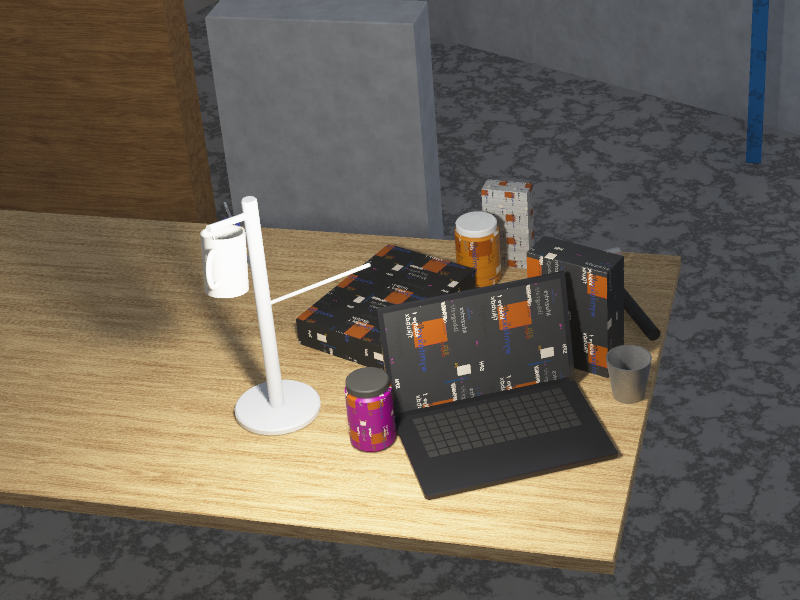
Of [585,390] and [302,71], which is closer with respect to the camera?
[585,390]

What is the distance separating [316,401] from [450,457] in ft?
0.940

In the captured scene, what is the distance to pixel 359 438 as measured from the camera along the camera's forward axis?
2760 millimetres

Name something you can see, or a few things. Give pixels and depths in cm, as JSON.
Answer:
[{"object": "jar", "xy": [479, 246], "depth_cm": 311.7}, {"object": "cup", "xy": [628, 372], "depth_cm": 278.6}]

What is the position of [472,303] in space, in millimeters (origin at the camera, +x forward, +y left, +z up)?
(2794, -121, -6)

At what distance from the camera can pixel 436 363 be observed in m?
2.814

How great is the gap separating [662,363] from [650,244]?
61.7 cm

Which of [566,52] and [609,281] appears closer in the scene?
[609,281]

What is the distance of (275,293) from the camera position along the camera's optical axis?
3215 mm

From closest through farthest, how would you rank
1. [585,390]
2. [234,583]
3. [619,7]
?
[585,390]
[234,583]
[619,7]

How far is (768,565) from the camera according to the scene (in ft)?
12.374

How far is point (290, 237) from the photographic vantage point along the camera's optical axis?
339.1 centimetres

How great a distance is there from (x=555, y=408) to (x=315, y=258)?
709 millimetres

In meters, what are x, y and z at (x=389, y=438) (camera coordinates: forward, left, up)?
(2.769, 0.017, -0.230)

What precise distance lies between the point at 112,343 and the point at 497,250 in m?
0.741

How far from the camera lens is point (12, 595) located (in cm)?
387.4

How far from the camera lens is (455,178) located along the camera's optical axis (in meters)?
5.411

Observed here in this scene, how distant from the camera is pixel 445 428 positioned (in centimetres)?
279.3
